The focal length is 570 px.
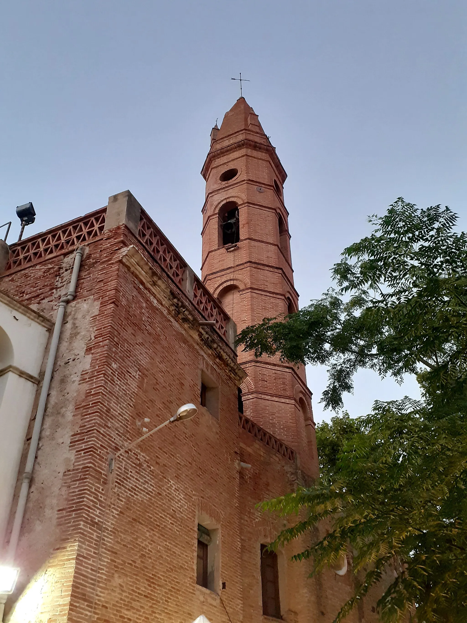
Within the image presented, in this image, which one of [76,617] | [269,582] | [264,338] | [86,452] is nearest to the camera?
[76,617]

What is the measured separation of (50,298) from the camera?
884 cm

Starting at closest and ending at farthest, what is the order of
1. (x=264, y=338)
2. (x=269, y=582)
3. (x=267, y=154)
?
1. (x=269, y=582)
2. (x=264, y=338)
3. (x=267, y=154)

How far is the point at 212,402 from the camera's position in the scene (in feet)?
35.1

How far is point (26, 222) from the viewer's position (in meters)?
11.2

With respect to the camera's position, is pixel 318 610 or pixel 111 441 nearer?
pixel 111 441

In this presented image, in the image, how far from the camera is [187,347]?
396 inches

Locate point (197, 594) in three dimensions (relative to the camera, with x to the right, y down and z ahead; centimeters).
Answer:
(-51, 403, 814)

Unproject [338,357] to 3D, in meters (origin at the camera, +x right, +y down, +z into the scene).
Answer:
(2.47, 1.07, 13.45)

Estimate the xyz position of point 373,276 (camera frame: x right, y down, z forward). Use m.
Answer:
(2.27, -0.56, 9.28)

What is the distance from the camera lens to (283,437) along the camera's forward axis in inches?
603

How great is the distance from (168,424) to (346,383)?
20.4 feet

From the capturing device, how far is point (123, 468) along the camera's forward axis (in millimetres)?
7363

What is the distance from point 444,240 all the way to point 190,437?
16.5ft

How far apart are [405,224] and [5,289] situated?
6.62 m

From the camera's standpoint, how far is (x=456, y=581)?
21.8 feet

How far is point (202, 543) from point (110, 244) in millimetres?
4911

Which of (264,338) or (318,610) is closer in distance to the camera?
(318,610)

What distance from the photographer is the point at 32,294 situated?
907 cm

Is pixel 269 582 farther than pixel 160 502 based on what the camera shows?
Yes

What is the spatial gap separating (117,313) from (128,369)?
32.2 inches

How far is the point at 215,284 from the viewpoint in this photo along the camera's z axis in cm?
1877

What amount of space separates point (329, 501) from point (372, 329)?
3.96 meters
